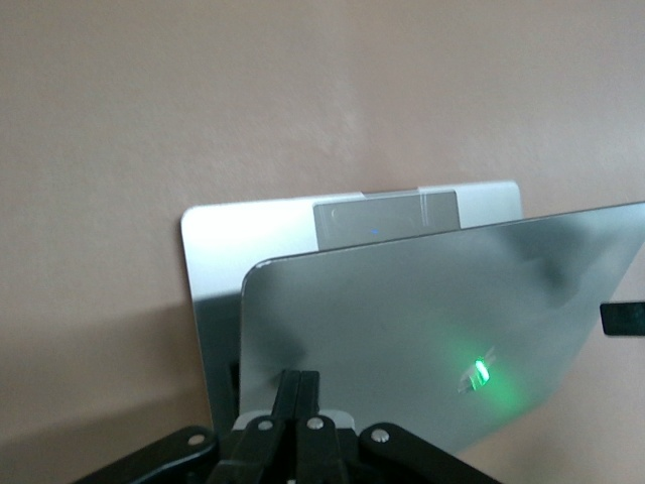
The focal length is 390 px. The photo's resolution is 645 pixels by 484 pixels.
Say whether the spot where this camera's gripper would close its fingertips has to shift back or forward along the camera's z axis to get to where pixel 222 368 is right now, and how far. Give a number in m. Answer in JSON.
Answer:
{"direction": "forward", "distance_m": 0.065}

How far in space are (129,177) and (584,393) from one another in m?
0.476

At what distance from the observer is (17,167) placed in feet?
0.618

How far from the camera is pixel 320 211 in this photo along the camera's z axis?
0.266 m

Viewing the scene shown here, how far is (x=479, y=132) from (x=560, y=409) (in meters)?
0.290

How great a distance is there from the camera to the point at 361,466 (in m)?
0.107

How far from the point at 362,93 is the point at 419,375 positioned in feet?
0.661

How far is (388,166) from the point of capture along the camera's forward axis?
0.983 ft

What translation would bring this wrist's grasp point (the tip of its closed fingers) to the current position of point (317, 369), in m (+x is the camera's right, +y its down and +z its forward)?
(0.007, -0.008, 0.007)

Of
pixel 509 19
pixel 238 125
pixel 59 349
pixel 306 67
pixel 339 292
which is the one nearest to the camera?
pixel 339 292

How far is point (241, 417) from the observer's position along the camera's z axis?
138 mm

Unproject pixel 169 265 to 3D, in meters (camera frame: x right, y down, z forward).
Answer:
(-0.088, 0.011, 0.221)

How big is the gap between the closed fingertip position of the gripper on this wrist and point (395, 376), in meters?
0.062

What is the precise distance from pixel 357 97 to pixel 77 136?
0.602 feet

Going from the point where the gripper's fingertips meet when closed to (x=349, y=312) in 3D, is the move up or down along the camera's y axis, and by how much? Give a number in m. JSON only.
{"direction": "up", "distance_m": 0.035}

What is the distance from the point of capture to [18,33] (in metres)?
0.191

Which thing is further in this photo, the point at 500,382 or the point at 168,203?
the point at 500,382

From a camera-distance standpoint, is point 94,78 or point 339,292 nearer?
point 339,292

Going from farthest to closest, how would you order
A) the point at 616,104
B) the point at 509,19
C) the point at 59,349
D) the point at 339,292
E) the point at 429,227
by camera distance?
the point at 616,104, the point at 509,19, the point at 429,227, the point at 59,349, the point at 339,292

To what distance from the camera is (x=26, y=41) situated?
0.630 feet

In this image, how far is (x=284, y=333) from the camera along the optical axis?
0.502 ft

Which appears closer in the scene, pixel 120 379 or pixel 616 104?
pixel 120 379

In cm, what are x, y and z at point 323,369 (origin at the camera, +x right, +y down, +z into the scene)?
(-0.1, 5.4, 17.3)

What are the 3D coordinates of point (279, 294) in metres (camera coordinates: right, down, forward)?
(-0.017, 0.018, 0.144)

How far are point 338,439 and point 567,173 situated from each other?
42.0 cm

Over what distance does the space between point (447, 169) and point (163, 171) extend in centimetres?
22.5

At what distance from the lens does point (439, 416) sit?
261mm
